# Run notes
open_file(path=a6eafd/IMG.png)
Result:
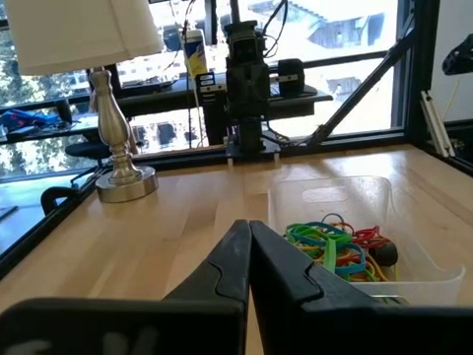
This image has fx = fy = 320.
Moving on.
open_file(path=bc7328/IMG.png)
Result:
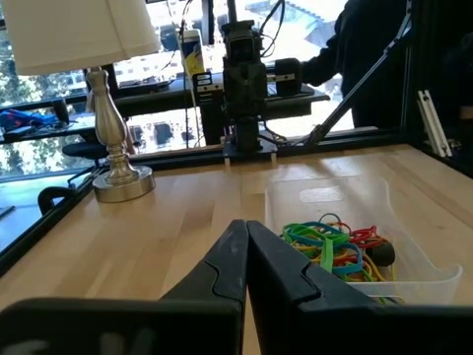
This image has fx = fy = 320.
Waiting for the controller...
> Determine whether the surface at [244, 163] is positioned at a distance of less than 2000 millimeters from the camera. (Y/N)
Y
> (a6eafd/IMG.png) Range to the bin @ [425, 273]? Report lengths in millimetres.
346 millimeters
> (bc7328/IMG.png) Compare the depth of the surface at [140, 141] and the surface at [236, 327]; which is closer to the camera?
the surface at [236, 327]
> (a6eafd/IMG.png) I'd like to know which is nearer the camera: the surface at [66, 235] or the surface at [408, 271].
the surface at [408, 271]
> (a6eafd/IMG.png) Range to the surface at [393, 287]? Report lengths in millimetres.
242 millimeters
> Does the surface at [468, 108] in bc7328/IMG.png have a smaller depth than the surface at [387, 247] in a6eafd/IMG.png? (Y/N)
N
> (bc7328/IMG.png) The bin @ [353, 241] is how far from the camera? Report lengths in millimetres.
363 millimeters
